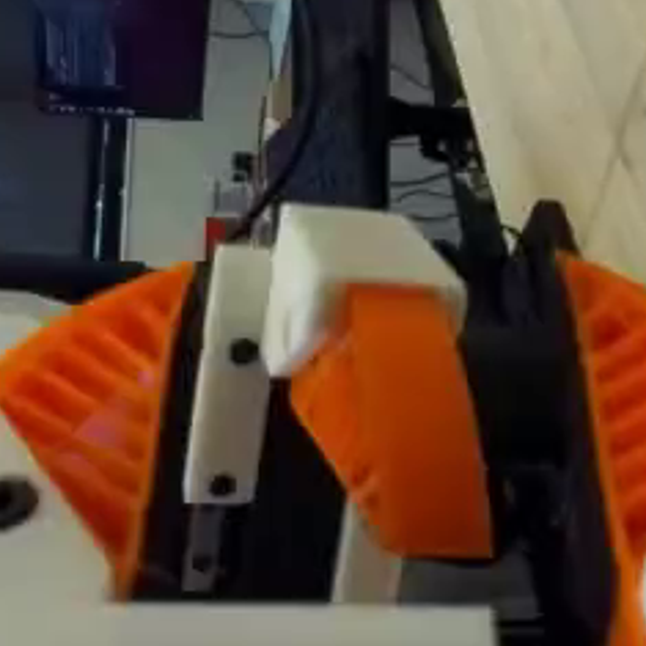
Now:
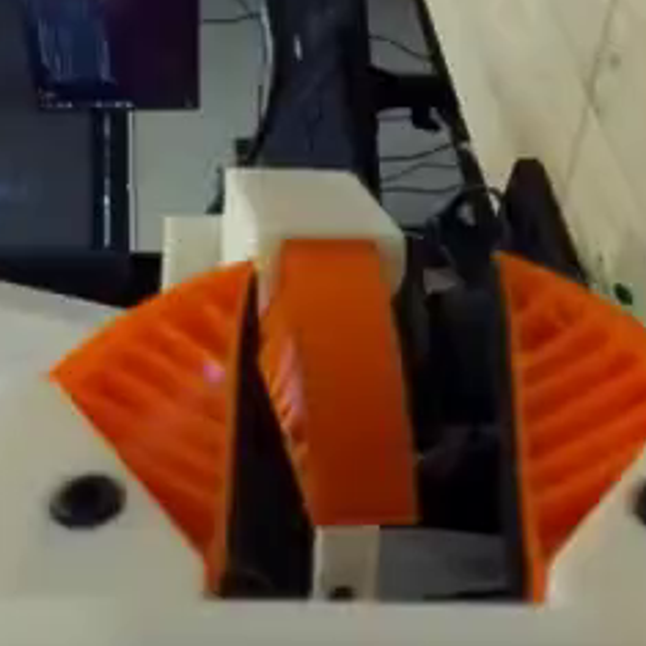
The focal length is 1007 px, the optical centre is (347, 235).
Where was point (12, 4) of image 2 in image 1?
[22, 4]
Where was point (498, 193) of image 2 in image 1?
[515, 232]
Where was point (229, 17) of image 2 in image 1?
[238, 33]
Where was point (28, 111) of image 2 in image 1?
[28, 111]
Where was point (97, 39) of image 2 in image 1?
[105, 45]
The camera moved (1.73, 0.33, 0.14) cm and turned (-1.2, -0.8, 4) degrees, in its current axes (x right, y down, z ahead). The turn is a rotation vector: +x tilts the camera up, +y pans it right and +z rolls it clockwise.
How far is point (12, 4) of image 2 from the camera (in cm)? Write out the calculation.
Same point in image 1: (22, 4)
Lens distortion: small
Without the rotation = (22, 4) rotated by (1.2, 0.8, -4) degrees = (20, 6)
Shift in x = 20 - 12 = 8 px, too small to triangulate
Depth ≈ 314.8 cm
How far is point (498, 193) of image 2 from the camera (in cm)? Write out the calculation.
Same point in image 1: (515, 232)
Lens distortion: small
Without the rotation = (515, 232) rotated by (1.2, 0.8, -4) degrees = (528, 199)
Shift in x = 528 - 498 = 30 px
Pixels from centre = 528 - 347 = 181 px
Depth = (focal length × move right - pixels from centre × move ahead) / shift = (1007 × 1.73 - 181 × 0.14) / 30 = (1742.11 - 25.34) / 30 = 1716.77 / 30 = 57.2 cm
